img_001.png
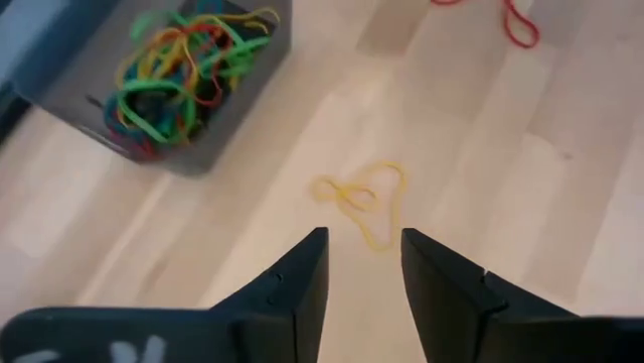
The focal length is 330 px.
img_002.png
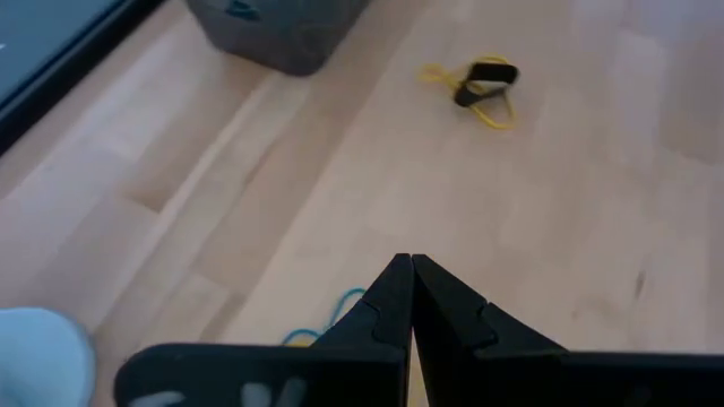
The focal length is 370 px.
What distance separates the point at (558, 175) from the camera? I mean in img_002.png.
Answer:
11.2in
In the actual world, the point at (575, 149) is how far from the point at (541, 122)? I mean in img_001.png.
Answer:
1.6in
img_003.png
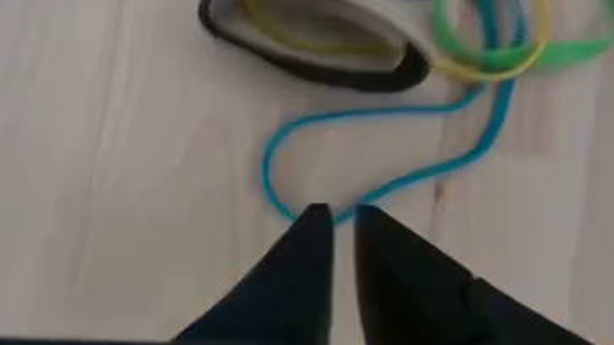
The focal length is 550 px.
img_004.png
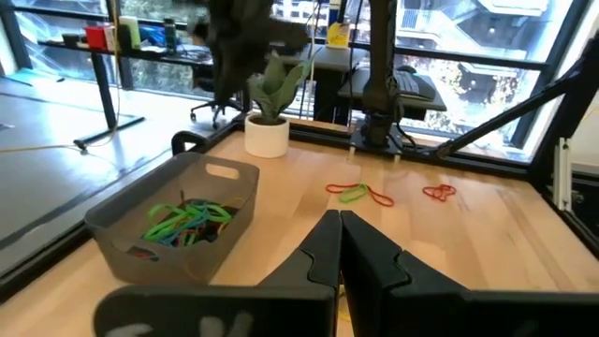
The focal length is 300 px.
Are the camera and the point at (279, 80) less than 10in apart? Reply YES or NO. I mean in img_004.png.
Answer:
NO
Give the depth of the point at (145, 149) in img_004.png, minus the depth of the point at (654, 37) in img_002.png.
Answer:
92.9in
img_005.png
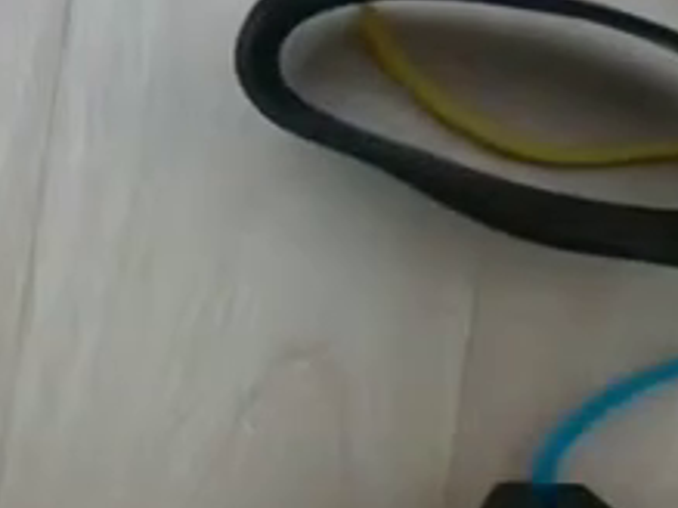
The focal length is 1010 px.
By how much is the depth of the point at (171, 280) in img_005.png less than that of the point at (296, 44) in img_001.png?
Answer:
9.0in
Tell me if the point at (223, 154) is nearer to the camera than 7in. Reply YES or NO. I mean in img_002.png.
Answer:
NO
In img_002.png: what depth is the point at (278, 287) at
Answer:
9.7in
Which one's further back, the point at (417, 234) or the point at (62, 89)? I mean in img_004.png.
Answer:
The point at (62, 89)
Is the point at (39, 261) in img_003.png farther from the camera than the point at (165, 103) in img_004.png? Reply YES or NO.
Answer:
NO
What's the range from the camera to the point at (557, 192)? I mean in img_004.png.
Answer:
24.0in
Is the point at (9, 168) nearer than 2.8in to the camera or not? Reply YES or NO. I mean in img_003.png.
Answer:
NO
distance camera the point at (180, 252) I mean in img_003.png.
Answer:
6.0in
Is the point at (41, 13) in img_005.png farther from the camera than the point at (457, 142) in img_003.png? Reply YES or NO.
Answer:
NO
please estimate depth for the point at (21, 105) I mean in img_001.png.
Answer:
12.0in
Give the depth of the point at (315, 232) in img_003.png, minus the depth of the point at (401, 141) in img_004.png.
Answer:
-26.5in
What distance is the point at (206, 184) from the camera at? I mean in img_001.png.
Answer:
11.8in
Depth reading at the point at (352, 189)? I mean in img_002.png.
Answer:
11.0in
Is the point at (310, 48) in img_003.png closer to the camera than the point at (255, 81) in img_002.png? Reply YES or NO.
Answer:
YES
